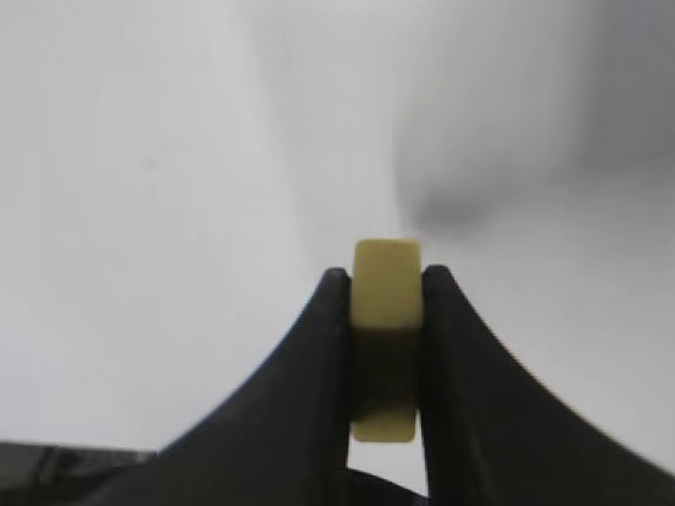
<question>What's the depth to the small yellow eraser at (388, 267), in millimeters? A rough figure will do. Return JSON.</question>
<answer>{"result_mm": 106}</answer>
<question>Check the length of the small yellow eraser at (388, 267). Report lengths in millimeters. A rough figure will do. Return JSON.</question>
<answer>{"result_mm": 36}</answer>
<question>the small yellow eraser at (388, 267), width
Report lengths in millimeters. A rough figure will do. Return JSON.</question>
<answer>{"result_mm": 11}</answer>
